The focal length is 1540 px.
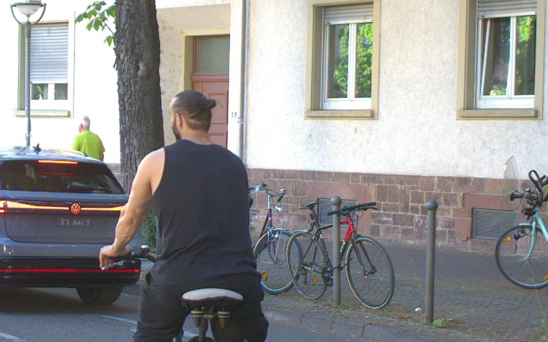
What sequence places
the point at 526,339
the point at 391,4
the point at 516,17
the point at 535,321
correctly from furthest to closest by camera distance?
the point at 391,4 > the point at 516,17 > the point at 535,321 > the point at 526,339

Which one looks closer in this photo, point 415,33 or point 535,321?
point 535,321

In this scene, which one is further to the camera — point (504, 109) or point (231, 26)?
point (231, 26)

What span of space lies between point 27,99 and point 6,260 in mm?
13815

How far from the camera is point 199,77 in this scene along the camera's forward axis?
25472 mm

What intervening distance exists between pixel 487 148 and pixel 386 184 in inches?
75.2

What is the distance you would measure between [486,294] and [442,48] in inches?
242

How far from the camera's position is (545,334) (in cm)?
1262

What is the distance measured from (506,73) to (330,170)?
10.6 feet

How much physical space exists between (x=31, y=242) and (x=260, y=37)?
410 inches

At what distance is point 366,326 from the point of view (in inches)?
520

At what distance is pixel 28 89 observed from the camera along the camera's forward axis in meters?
27.3

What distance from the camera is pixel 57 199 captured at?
13.8 m

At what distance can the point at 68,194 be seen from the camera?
13.9 m

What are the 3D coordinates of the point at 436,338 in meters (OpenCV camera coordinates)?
(1.31, 1.34, 12.47)

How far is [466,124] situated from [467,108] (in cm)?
20

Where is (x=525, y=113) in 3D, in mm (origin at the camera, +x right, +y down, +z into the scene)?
(3173, -721, 19586)

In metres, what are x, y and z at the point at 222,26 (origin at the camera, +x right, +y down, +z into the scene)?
(-0.84, -2.32, 24.84)

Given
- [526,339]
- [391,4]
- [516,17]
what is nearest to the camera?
[526,339]

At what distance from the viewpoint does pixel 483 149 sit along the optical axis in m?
20.3

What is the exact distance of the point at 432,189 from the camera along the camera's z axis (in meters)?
20.9

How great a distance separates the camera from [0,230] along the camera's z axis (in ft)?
44.9

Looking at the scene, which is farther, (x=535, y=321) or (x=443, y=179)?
(x=443, y=179)
